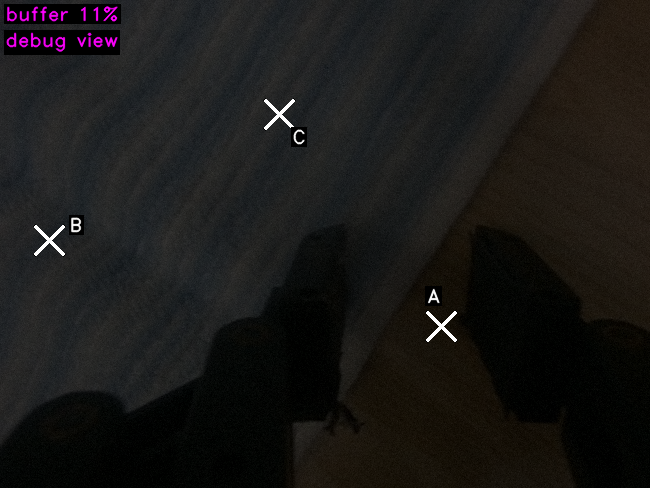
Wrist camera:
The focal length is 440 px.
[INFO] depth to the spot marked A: 4 inches
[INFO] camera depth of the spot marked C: 4 inches
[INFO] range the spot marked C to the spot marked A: 3 inches
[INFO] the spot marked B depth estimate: 5 inches
